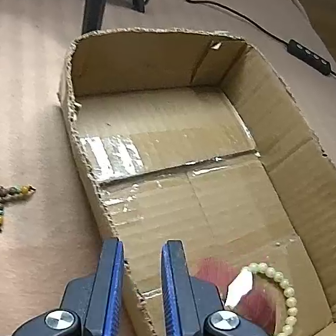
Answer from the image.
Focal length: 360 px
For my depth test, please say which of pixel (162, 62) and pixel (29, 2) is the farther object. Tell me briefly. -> It would be pixel (29, 2).
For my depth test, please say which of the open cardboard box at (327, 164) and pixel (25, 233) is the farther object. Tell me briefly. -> It would be the open cardboard box at (327, 164).
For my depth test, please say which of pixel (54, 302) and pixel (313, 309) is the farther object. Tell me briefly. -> It would be pixel (313, 309).
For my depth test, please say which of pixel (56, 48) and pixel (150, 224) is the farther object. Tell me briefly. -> It would be pixel (56, 48).
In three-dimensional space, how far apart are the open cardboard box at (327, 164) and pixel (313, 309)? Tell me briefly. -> Just about 11.2 centimetres.
